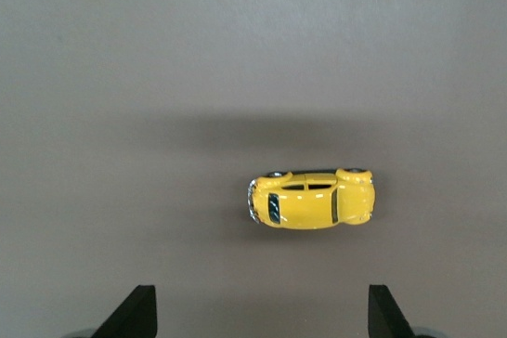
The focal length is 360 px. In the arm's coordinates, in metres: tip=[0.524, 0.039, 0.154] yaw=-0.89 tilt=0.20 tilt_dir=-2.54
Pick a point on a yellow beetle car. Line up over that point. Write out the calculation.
Yellow beetle car: at (308, 198)
Where the gripper would land: (276, 180)
Gap right in the picture ≈ 0.026 m
Gap up in the picture ≈ -0.009 m
Picture right, in the arm's axes = (cos(yaw), sin(yaw)) = (cos(-0.89), sin(-0.89)) = (0.629, -0.777)
Picture up, in the arm's axes = (-sin(yaw), cos(yaw)) = (0.777, 0.629)
Move = gap right × picture right + gap up × picture up = 0.026 × (0.629, -0.777) + (-0.009) × (0.777, 0.629) = (0.009, -0.026) m
Target = tip + move = (0.524, 0.039) + (0.009, -0.026) = (0.533, 0.013) m
Length of the move = √(0.009² + (-0.026)²) = 0.028 m
Lined up before moving (within 0.02 m)? 0.028 ≥ 0.02, so no
